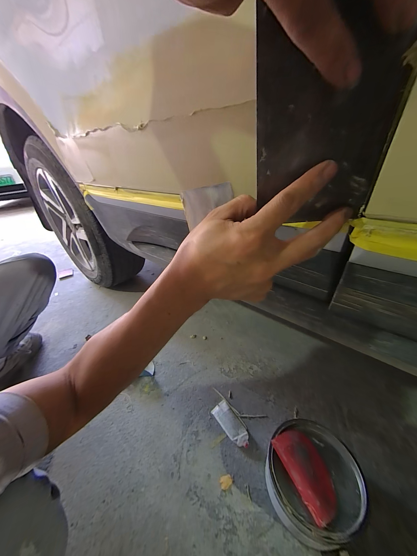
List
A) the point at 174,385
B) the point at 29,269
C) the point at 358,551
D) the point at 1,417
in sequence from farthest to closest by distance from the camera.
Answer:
the point at 174,385
the point at 29,269
the point at 358,551
the point at 1,417

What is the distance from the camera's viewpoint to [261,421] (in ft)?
1.59

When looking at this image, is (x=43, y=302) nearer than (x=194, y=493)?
No

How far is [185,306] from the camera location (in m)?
0.20

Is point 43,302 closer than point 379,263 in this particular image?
No

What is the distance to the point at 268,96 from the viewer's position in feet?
0.43

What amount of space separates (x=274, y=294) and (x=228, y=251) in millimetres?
216

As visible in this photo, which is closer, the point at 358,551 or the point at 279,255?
the point at 279,255

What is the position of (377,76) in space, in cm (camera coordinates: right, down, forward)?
(10.4, -12.3, 11.8)

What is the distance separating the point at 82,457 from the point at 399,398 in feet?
2.60

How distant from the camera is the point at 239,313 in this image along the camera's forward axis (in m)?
0.80

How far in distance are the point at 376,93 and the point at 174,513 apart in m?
0.65

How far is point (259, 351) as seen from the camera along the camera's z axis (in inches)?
25.33

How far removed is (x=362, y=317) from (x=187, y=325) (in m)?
0.61

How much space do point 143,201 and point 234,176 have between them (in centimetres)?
20.7

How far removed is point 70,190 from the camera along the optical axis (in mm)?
648

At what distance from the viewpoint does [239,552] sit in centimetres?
32.5

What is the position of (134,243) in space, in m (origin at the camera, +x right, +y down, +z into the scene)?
(-0.215, -0.100, 0.561)

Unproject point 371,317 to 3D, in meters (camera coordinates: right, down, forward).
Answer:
(0.199, 0.049, 0.235)

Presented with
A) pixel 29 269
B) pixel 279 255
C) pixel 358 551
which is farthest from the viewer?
pixel 29 269

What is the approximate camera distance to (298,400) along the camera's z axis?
0.51m

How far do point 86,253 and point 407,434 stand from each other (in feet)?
4.08

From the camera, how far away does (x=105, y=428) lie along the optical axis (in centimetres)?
50.6
